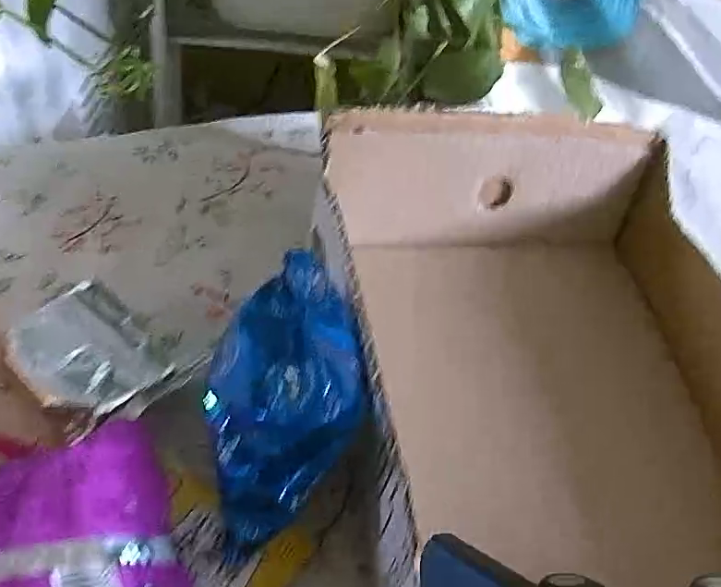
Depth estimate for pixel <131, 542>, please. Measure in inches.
Depth: 8.2 inches.
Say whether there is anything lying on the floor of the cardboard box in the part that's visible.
No, the visible floor of the box looks empty.
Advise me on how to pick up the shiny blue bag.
Grip it gently by the gathered top and lift slowly so the thin material doesn't tear.
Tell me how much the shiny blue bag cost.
I can't tell what the blue bag cost from a photo.
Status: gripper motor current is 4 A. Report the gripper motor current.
4 A.
